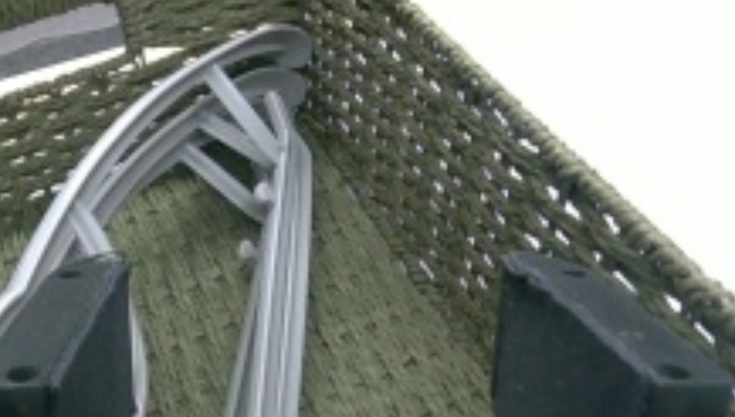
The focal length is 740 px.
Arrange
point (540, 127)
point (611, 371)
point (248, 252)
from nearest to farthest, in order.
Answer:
point (611, 371)
point (540, 127)
point (248, 252)

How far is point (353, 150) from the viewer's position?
35.6cm

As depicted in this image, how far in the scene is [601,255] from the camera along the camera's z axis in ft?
0.73

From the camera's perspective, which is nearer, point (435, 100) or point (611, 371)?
point (611, 371)

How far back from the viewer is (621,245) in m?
0.21

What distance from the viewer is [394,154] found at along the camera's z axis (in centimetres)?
31.9

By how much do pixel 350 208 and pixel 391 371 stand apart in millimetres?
92

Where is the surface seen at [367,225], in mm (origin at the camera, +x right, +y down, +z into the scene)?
(-1, 8, 354)

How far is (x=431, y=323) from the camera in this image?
1.041 feet

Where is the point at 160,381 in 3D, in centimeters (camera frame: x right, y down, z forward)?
(-8.6, 7.1, 29.2)

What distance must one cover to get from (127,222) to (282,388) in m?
0.13

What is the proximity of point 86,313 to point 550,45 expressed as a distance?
0.43 metres

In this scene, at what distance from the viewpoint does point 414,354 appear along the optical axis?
305mm

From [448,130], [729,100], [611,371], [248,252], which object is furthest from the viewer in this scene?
[729,100]

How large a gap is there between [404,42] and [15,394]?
0.770 ft

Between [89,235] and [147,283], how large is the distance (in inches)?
3.86

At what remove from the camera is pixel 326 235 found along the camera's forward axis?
0.35 meters

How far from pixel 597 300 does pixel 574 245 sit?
141mm

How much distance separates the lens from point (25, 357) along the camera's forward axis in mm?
72

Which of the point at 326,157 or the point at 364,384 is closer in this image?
the point at 364,384

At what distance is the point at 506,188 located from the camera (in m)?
0.25

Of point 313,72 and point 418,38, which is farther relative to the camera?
point 313,72

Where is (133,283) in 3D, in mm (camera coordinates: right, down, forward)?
(-108, 34, 327)
